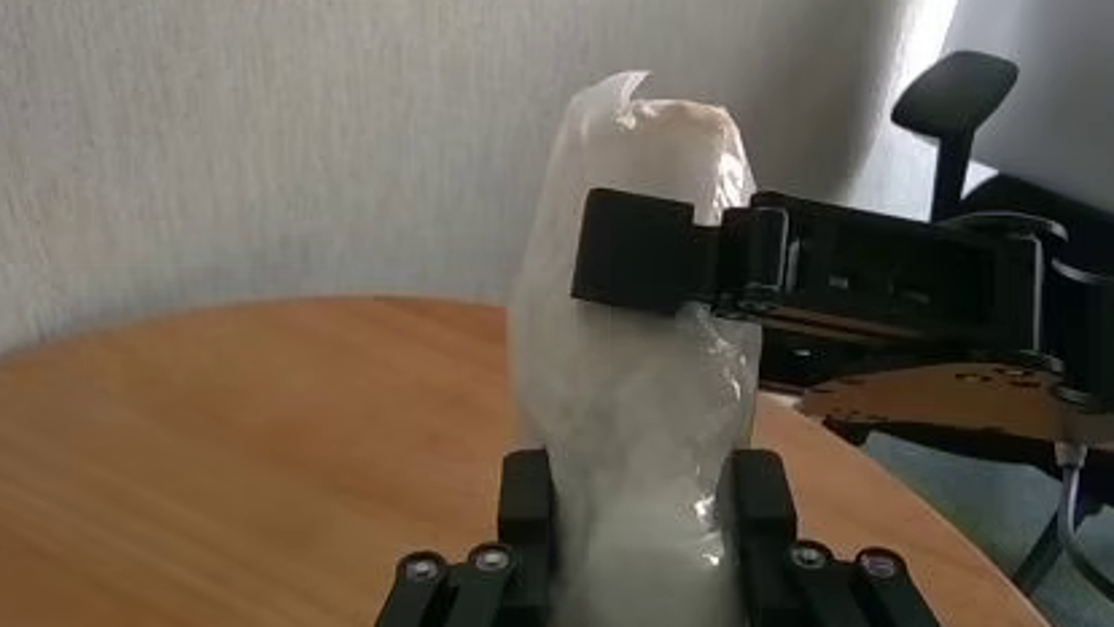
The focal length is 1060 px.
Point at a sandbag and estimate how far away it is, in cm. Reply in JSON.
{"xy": [644, 421], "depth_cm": 15.9}
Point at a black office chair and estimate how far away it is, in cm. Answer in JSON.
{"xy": [956, 111], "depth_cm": 111.7}
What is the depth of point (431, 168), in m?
0.702
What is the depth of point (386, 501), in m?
0.442
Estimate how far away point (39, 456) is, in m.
0.451
